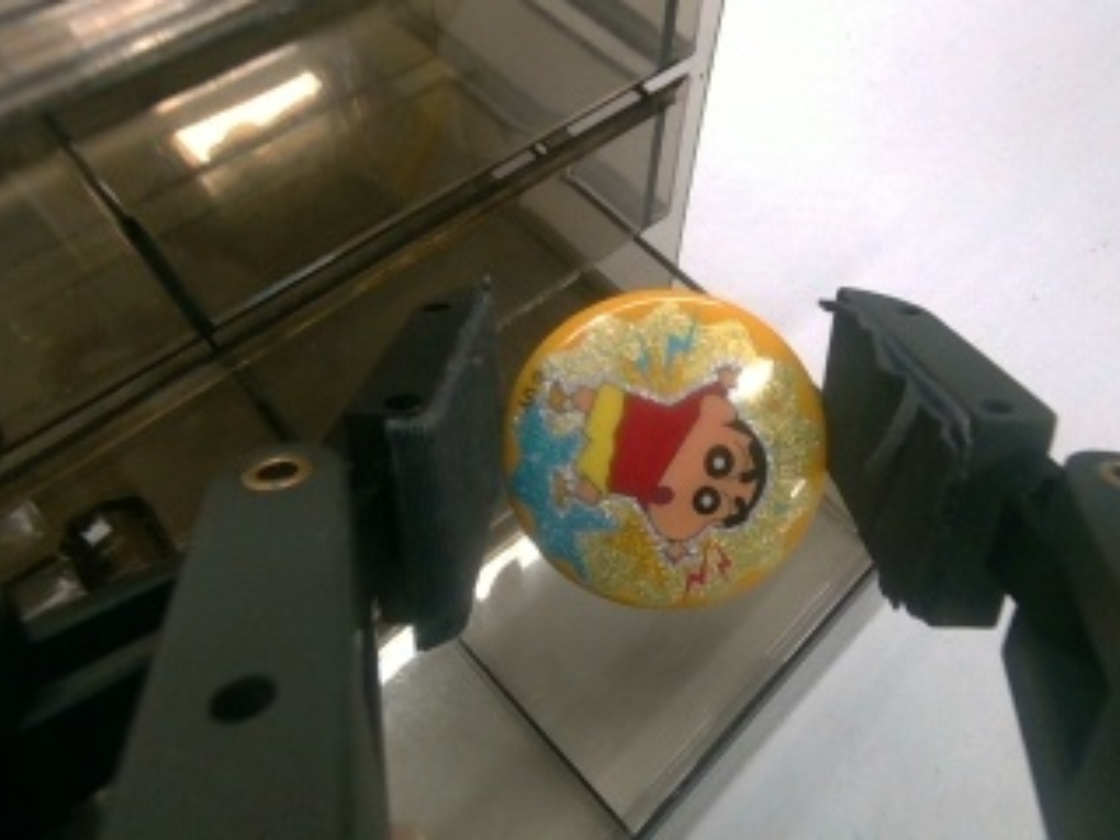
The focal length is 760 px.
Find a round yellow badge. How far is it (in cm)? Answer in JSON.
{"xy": [666, 411], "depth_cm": 10.2}
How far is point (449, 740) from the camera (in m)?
0.13
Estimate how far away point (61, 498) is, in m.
0.08
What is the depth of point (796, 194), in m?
0.20
